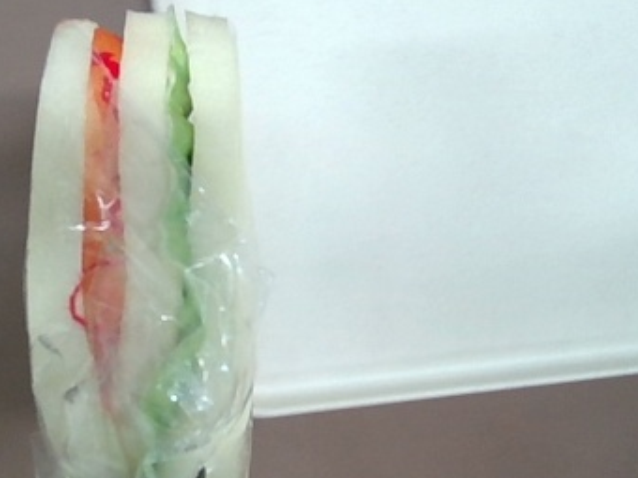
how much further back is point (314, 201) compared to the sandwich at (139, 272)
(in meters) A rough figure will do. Number only. -> 0.22
In this picture, how far from the camera is point (627, 413) (meters)? A rough figure will do. Number only. -> 0.42
Say whether point (250, 377) is located less than 0.33 metres from the camera that shot this. -> yes
Looking at this photo, what's the depth of point (333, 156) (meters)? A rough figure will do. Number only. -> 0.35
Which of point (40, 175) and point (509, 250) is at the greater distance from the camera? -> point (509, 250)
Estimate the camera's range to point (209, 398). (in meters) A rough figure will do. Number only. -> 0.13
